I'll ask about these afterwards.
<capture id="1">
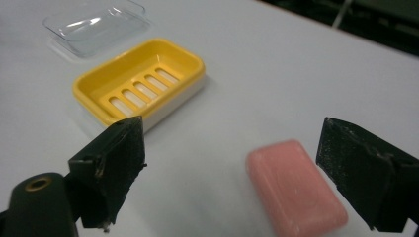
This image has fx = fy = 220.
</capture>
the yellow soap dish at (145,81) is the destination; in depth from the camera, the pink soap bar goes farther
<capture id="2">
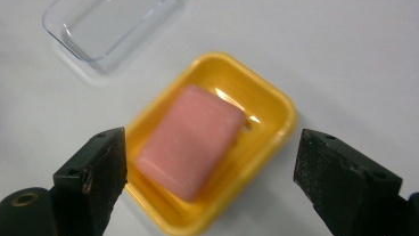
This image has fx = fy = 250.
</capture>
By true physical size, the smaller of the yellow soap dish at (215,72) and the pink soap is the pink soap.
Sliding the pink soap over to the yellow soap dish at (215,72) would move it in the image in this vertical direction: up.
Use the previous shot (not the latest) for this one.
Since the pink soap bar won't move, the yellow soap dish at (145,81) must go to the right in the image to meet it.
